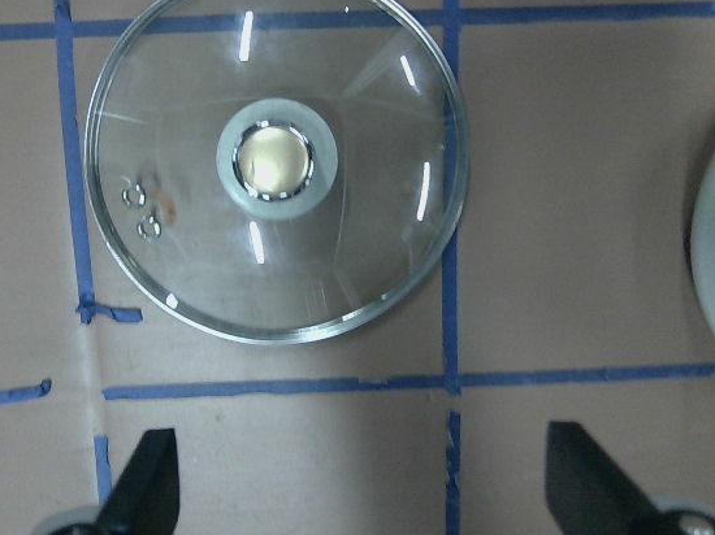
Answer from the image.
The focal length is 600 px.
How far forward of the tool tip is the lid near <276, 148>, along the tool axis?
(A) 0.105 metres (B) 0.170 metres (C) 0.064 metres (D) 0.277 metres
(B)
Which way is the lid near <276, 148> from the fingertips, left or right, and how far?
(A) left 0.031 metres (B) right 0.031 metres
(A)
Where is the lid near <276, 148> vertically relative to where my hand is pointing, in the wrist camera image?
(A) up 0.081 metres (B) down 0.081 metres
(A)
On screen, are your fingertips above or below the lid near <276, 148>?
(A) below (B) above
(A)
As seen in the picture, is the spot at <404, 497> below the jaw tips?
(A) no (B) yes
(B)
